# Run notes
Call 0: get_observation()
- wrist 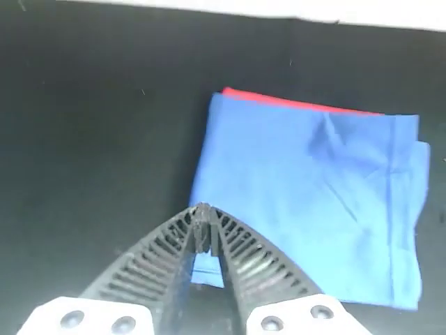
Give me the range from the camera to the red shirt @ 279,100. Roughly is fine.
0.29 m

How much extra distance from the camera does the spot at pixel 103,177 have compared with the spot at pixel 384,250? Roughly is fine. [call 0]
0.05 m

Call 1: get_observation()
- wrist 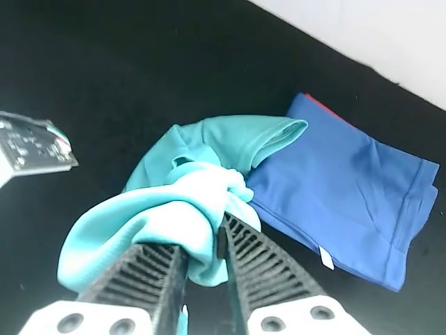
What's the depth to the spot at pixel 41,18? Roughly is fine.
0.35 m

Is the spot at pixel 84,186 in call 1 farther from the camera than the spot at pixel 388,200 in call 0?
Yes

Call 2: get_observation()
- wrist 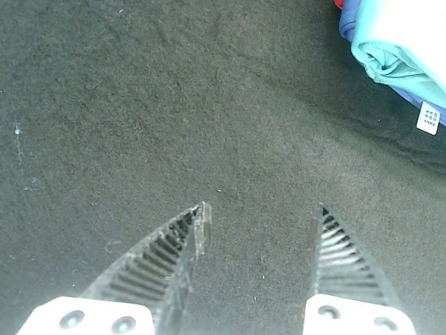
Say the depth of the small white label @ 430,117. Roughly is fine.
0.21 m

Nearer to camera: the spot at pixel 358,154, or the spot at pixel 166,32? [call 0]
The spot at pixel 358,154

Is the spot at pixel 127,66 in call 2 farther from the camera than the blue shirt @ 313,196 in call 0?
No

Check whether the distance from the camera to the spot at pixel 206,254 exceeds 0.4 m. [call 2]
No

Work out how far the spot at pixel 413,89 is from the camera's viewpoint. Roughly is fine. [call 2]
0.20 m

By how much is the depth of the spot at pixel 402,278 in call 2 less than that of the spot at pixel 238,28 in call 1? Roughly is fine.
0.18 m

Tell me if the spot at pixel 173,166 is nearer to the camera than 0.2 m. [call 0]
No

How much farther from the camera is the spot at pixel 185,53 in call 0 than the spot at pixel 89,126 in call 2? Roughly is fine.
0.12 m

